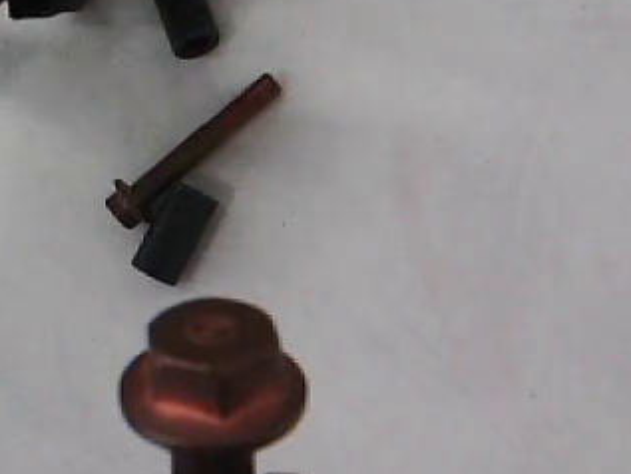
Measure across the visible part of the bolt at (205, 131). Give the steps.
Actual size: about 6.9 cm
Endpoints: (116, 215), (267, 74)
Apparent size = sqrt((267 - 116)^2 + (215 - 74)^2) = 207 px
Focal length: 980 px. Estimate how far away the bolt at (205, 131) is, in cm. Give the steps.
Distance from the camera = focal length * actual size / apparent size = 980 * 6.9 / 207 = 32.7 cm
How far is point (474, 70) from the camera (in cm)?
30.4
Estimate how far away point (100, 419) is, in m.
0.339
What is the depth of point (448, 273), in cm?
30.0
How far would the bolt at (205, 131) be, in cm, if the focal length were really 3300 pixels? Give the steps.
Distance from the camera = focal length * actual size / apparent size = 3300 * 6.9 / 207 = 110.0 cm
